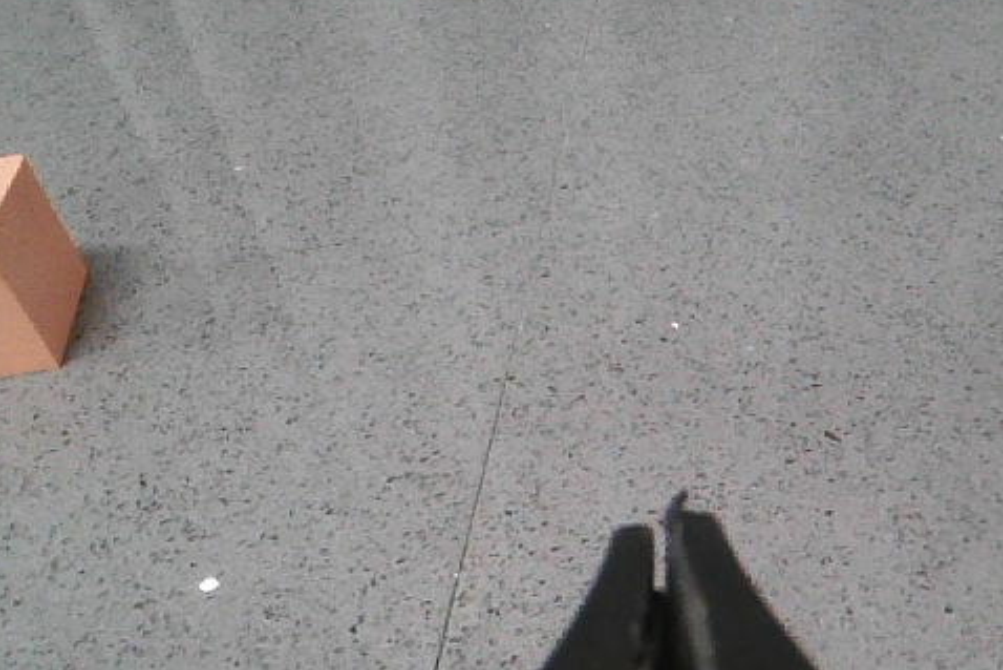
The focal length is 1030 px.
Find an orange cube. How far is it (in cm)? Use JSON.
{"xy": [19, 265], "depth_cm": 38.9}
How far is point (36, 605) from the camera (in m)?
0.329
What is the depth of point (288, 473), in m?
0.365
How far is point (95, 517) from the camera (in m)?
0.354
